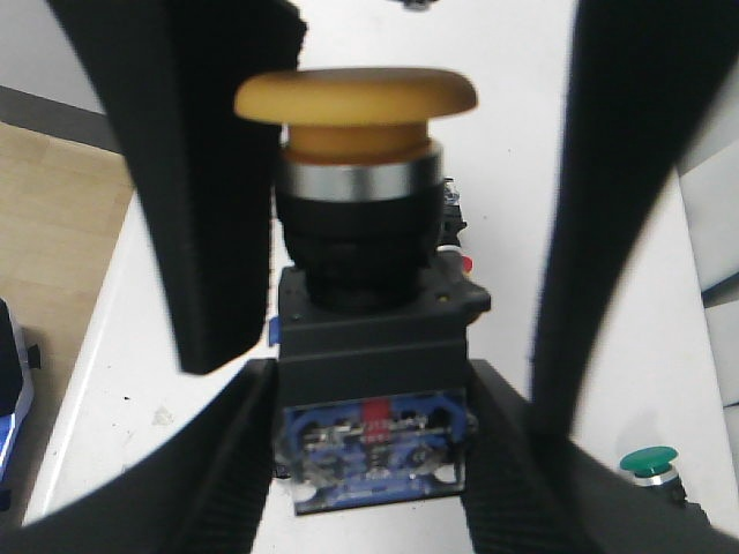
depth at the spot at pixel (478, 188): 459 mm.
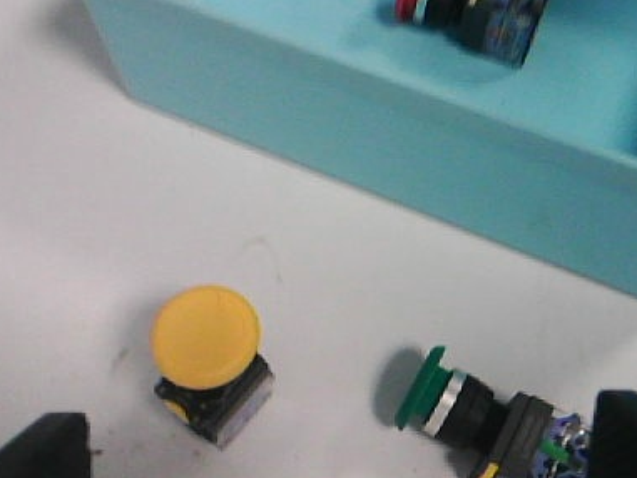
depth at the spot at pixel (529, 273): 375 mm.
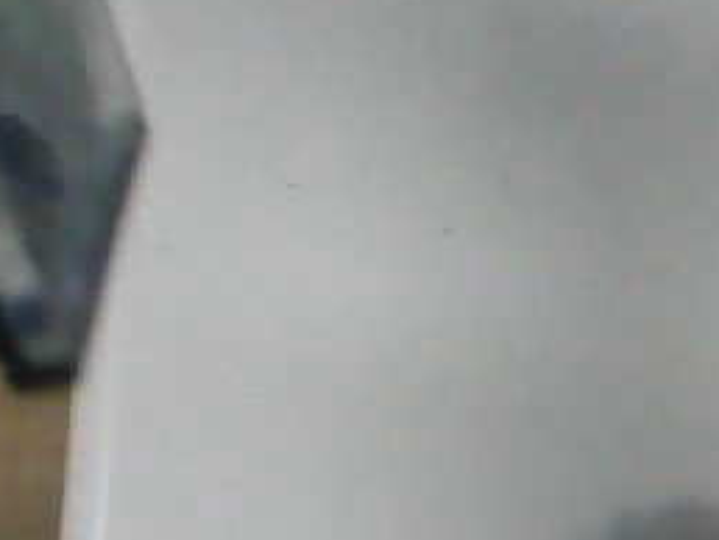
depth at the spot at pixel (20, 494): 1103 mm.
